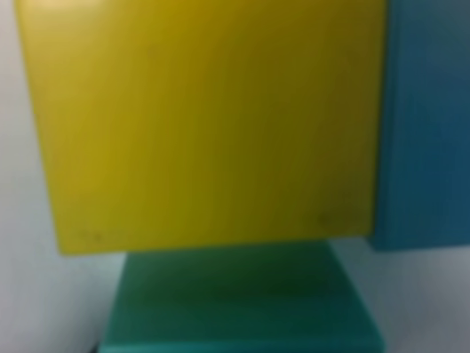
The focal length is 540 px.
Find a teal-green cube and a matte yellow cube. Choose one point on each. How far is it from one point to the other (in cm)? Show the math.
Teal-green cube: at (242, 340), depth ≈ 8.6 cm
Matte yellow cube: at (201, 122), depth ≈ 7.3 cm
Gap in the image plane ≈ 3.3 cm
Depth gap = 8.6 - 7.3 = 1.3 cm
Straight-line distance = sqrt(gap in the image plane^2 + depth gap^2) = sqrt(3.3^2 + 1.3^2) = 3.5 cm
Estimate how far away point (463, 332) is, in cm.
12.6
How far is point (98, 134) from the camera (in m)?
0.07
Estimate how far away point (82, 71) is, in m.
0.07
